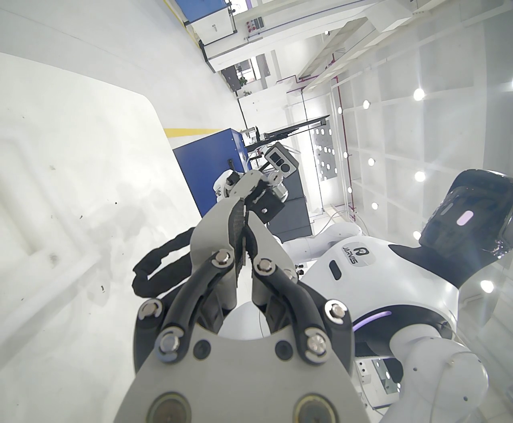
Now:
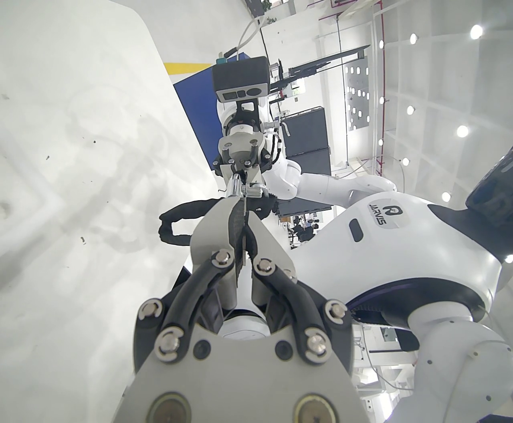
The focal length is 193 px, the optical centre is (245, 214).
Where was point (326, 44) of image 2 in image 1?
[294, 112]
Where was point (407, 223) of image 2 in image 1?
[374, 261]
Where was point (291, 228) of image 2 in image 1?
hidden
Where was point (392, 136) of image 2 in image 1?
[359, 184]
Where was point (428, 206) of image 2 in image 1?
[388, 246]
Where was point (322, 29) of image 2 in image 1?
[289, 100]
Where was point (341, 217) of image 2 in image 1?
[322, 259]
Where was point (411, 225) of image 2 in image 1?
[377, 262]
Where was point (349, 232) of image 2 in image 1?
[329, 272]
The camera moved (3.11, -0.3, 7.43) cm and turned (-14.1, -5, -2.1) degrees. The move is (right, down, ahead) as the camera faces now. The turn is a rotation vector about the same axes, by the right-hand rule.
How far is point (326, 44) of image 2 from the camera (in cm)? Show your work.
Same point in image 1: (294, 112)
Lens distortion: too large to triangulate
Estimated depth ≈ 529.0 cm
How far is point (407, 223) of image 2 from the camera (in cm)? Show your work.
Same point in image 1: (374, 261)
Lens distortion: too large to triangulate
Estimated depth ≈ 34.4 cm
